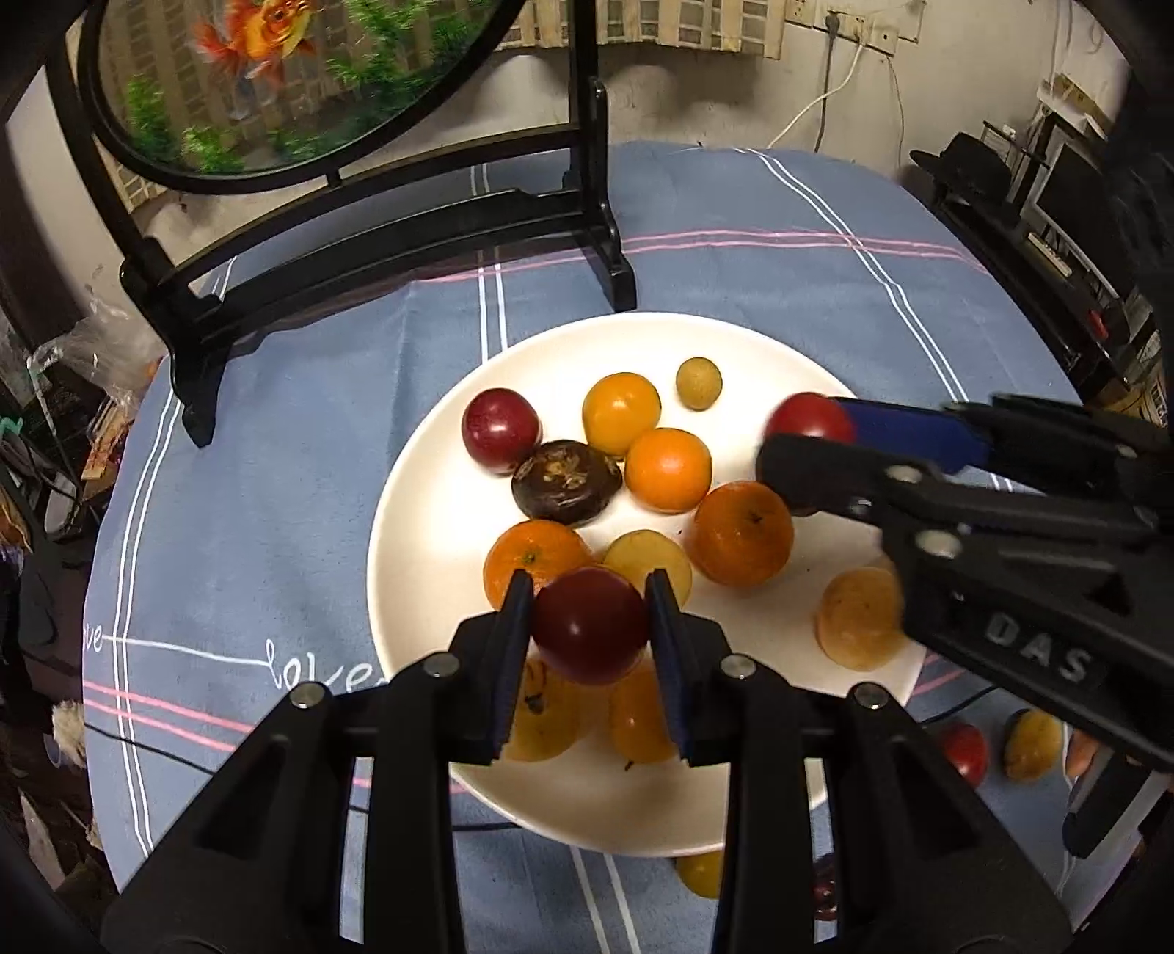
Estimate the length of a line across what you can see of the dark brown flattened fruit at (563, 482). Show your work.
Real size ≈ 4.1 cm
Endpoints: (530, 455), (600, 514)
Size in the image = sqrt((600 - 530)^2 + (514 - 455)^2) = 92 px
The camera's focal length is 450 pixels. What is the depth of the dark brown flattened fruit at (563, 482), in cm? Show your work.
Distance = focal length * real size / size in the image = 450 * 4.1 / 92 = 20.1 cm
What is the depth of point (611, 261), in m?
0.278
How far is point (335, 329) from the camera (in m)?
0.289
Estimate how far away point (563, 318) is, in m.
0.287
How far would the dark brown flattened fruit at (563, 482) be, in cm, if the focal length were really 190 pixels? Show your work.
Distance = focal length * real size / size in the image = 190 * 4.1 / 92 = 8.5 cm
